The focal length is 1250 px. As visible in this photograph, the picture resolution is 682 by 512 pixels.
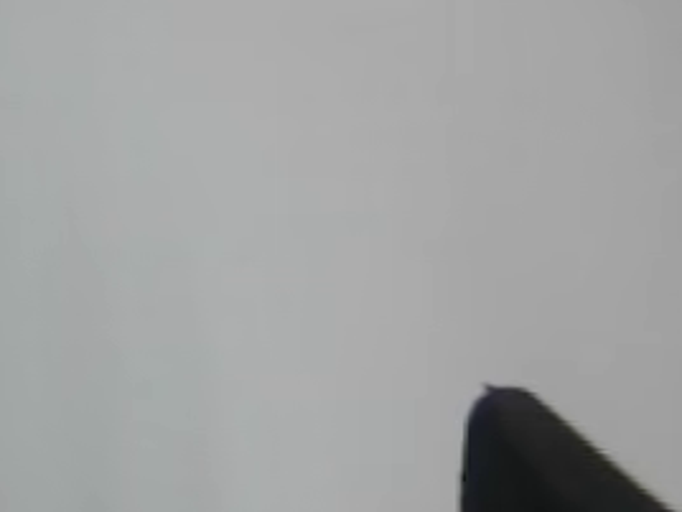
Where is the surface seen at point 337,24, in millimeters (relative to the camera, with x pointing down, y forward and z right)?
(-88, 476, -1)

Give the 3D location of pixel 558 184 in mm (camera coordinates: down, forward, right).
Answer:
(-25, 442, 73)

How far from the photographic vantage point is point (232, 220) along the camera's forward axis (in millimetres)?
420

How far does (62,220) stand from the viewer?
0.413 m

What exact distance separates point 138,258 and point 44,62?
9.4 centimetres

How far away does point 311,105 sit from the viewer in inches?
17.76

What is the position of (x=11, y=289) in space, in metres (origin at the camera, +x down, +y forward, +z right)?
(0.011, 0.397, -0.106)

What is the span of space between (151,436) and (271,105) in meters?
0.135

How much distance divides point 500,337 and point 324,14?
14.8 cm

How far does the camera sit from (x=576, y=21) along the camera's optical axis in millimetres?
486

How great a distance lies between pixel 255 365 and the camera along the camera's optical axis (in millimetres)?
391

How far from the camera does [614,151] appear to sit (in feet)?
1.484

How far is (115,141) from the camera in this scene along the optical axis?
0.433 metres

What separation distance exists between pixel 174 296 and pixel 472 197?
0.109 metres

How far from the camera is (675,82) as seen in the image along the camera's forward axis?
473 millimetres

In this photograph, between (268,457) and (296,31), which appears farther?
(296,31)

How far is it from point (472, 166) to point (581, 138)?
1.64 inches

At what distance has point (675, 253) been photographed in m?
0.430

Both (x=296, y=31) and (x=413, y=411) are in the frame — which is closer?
(x=413, y=411)

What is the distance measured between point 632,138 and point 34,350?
0.220m
